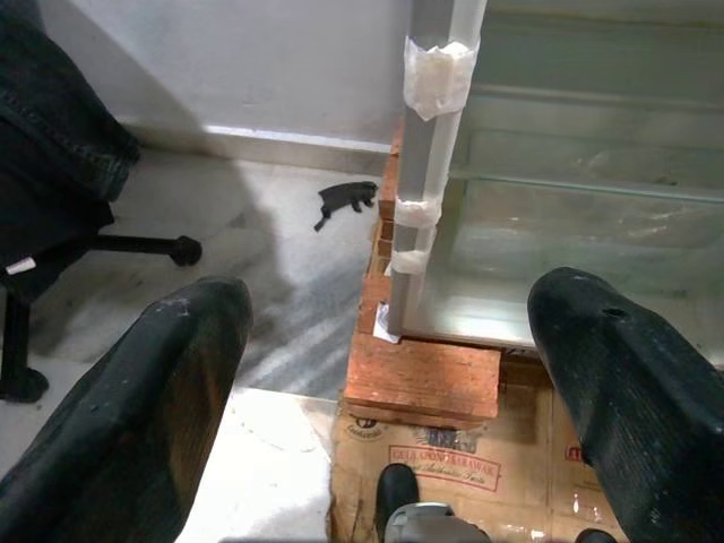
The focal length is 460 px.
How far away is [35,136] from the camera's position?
19.36 inches

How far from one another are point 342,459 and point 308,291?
0.996 ft

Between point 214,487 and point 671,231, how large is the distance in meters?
0.722

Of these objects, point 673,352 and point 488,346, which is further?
point 488,346

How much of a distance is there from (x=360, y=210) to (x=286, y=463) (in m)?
0.483

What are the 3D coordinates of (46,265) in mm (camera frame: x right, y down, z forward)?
(-367, -10, 535)

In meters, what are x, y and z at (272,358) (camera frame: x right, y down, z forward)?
(-0.161, 0.150, 0.822)

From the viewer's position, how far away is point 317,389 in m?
0.795

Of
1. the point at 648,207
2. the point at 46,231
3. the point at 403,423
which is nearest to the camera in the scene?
the point at 648,207

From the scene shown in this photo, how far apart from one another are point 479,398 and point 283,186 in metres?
0.591

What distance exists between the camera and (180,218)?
0.938 m

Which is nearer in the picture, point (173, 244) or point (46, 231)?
point (46, 231)

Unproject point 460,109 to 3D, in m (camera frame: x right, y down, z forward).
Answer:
(0.053, -0.089, 0.247)

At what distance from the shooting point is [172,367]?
6.3 centimetres

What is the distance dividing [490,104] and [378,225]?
0.346 m

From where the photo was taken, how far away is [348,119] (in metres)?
0.860

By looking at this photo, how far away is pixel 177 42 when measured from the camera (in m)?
0.770

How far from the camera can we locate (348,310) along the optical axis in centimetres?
85.1

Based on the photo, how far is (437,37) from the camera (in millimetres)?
201

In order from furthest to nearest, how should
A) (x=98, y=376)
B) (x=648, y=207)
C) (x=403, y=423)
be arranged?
(x=403, y=423), (x=648, y=207), (x=98, y=376)

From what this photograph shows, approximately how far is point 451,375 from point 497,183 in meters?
0.290

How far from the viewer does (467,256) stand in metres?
0.581

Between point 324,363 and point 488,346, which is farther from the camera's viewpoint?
point 324,363
